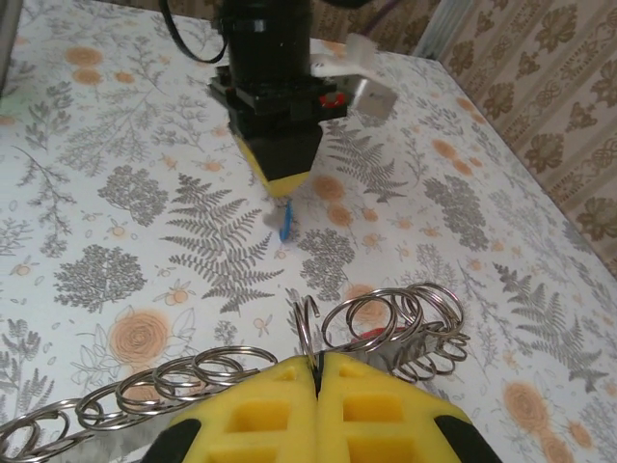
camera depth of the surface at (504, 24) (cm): 68.4
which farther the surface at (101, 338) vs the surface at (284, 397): surface at (101, 338)
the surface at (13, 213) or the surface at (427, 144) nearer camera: surface at (13, 213)
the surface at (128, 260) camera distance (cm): 30.8
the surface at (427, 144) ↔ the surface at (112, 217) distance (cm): 43.9
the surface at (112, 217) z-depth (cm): 32.7
